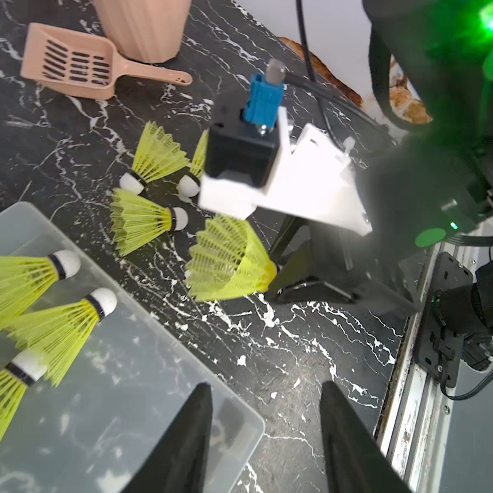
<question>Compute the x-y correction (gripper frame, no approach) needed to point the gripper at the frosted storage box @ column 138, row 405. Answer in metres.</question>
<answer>0.124 metres left / 0.163 metres down</answer>
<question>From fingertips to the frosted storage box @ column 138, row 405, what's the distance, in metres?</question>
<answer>About 0.230 metres</answer>
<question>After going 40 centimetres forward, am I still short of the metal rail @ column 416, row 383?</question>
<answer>No</answer>
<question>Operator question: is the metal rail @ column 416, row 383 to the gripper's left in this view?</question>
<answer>No</answer>
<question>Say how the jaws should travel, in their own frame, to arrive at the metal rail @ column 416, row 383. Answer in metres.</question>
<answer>0.204 metres right / 0.246 metres down / 0.191 metres forward</answer>
